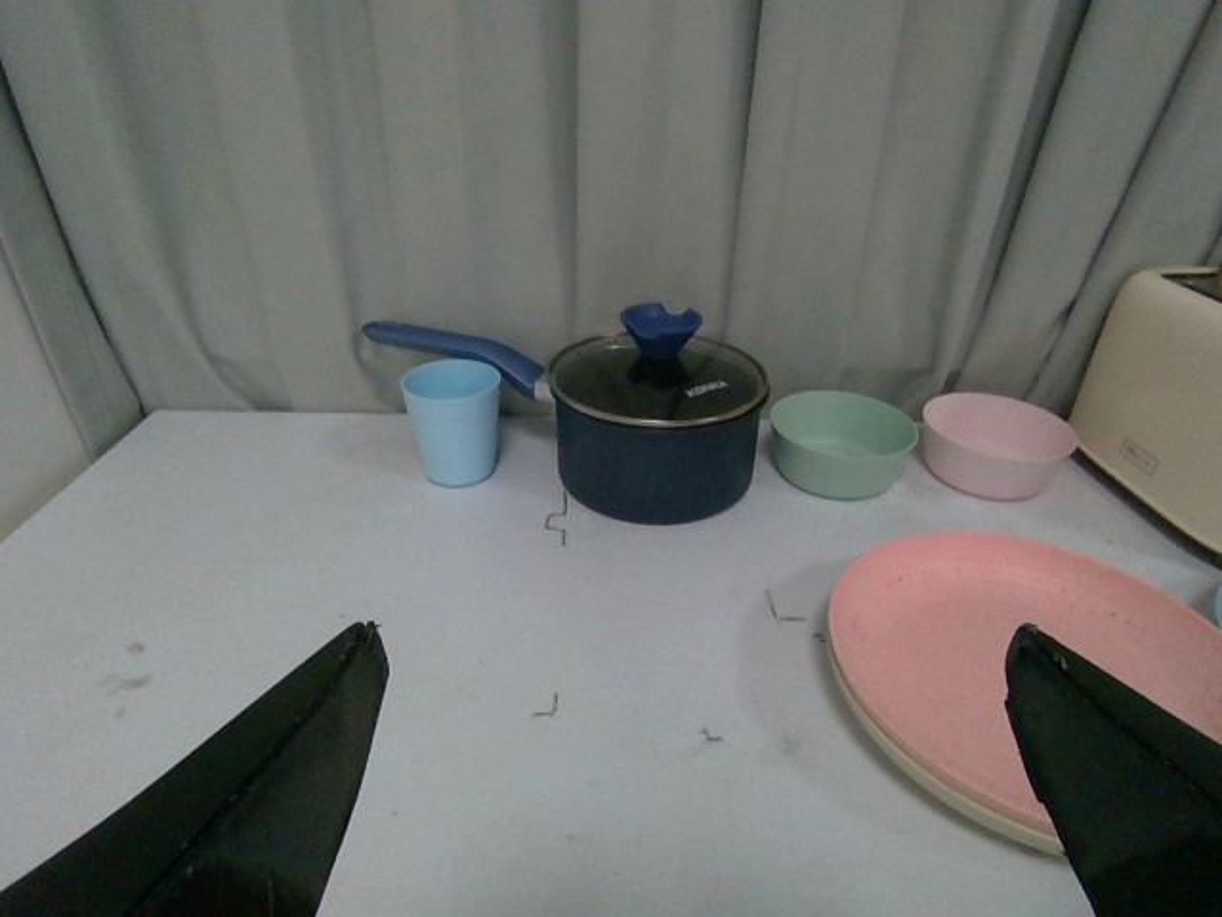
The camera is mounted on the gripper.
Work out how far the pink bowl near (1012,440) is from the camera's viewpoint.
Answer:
67 centimetres
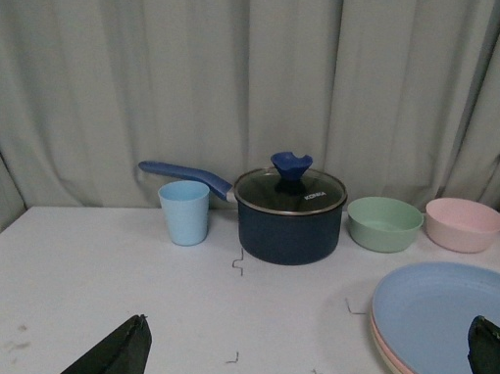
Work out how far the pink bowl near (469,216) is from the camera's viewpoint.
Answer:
67 centimetres
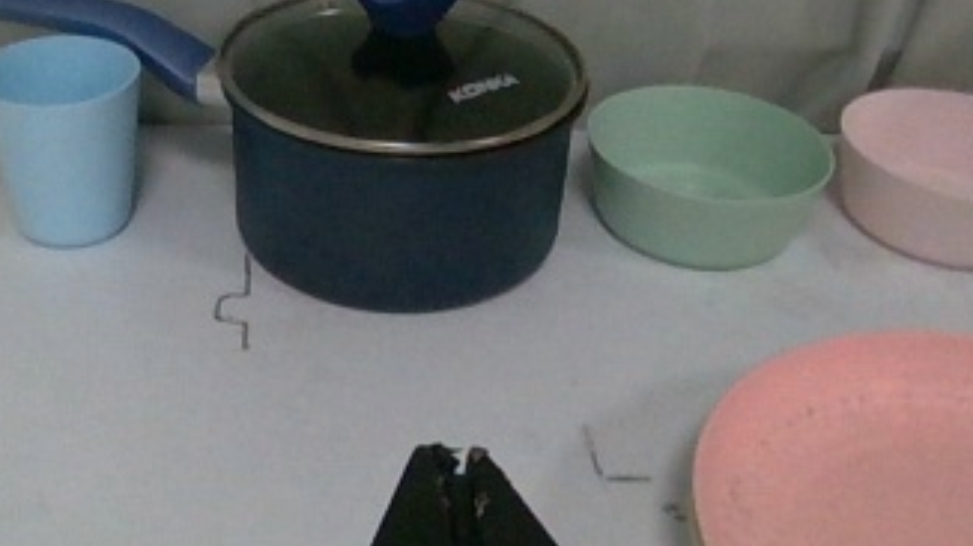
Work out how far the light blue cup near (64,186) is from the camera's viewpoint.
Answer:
56 centimetres
